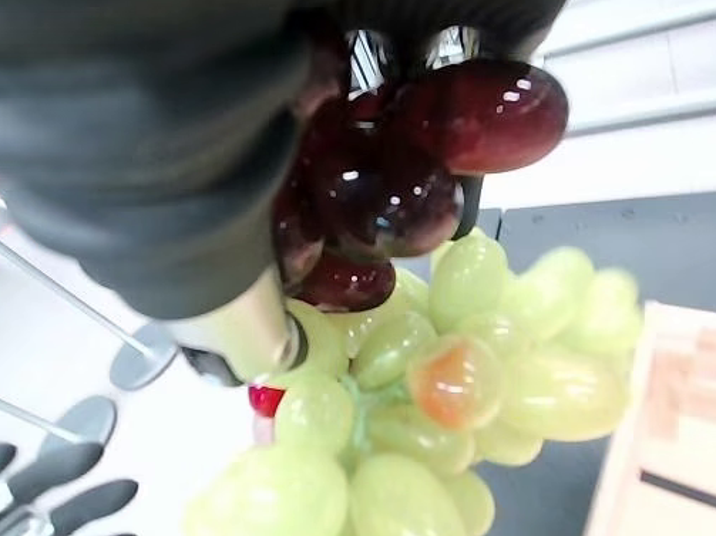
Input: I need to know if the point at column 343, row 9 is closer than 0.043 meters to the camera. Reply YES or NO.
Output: NO
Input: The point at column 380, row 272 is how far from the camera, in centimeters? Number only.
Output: 11.3
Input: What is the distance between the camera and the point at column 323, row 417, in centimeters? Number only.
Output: 10.6
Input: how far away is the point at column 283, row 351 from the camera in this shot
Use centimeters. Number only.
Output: 9.5
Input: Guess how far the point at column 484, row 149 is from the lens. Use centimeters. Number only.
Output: 8.6
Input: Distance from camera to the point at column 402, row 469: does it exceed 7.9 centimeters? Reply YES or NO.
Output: YES
